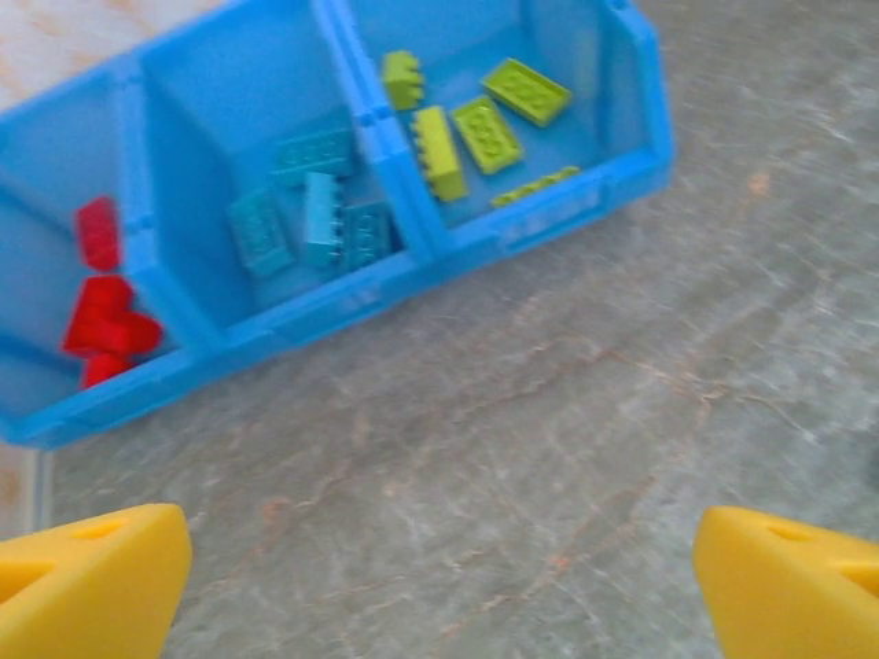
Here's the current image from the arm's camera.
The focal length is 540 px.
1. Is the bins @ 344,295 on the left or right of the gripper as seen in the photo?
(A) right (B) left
B
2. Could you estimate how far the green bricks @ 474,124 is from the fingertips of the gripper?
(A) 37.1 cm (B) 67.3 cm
A
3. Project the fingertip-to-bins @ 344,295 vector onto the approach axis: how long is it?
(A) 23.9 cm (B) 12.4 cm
A
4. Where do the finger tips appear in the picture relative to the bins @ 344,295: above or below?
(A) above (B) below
B
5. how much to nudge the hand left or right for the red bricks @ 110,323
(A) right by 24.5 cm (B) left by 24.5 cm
B
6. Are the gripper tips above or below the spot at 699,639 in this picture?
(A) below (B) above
B
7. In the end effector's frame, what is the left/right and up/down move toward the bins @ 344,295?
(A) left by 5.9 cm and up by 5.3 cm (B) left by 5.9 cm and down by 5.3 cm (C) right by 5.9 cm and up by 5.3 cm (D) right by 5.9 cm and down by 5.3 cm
B
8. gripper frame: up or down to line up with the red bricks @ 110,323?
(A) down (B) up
A
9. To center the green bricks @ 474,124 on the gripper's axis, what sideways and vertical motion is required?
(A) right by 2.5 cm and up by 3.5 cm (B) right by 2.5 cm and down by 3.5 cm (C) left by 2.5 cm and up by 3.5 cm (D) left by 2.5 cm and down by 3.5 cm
A
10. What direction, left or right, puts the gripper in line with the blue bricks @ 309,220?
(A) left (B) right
A
